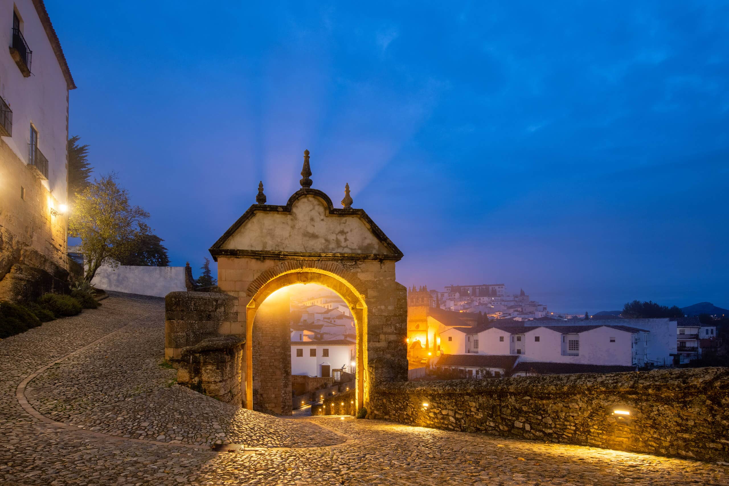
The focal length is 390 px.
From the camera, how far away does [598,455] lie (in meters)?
4.75

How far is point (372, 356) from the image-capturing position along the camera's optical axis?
10.2 metres

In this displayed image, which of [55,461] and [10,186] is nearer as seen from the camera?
[55,461]

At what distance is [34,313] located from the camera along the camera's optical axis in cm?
1155

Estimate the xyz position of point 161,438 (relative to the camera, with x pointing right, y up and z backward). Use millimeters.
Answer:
(-2522, -2432, -4871)

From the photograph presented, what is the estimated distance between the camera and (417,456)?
5.14 meters

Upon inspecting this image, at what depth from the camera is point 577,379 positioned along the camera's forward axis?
5.53 meters

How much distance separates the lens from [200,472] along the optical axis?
3793 mm

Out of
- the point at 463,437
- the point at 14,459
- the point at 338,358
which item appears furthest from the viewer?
the point at 338,358

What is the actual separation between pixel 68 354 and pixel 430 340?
136 feet

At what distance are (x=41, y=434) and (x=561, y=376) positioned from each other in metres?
6.78

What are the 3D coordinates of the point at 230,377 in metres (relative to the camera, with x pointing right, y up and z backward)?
(-2.63, -2.64, -7.68)

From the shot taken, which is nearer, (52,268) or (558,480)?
(558,480)

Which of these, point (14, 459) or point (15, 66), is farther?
point (15, 66)

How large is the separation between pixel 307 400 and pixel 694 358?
41112mm

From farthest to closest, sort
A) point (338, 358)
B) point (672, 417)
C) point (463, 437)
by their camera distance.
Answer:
point (338, 358) → point (463, 437) → point (672, 417)

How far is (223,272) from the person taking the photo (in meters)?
9.67

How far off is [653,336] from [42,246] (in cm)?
4935

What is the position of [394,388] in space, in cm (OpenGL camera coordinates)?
(73, -349, -942)

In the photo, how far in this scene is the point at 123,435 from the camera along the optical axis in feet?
15.9

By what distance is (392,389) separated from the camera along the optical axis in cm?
952

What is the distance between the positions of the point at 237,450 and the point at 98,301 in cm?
1733

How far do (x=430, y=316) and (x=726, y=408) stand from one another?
150ft
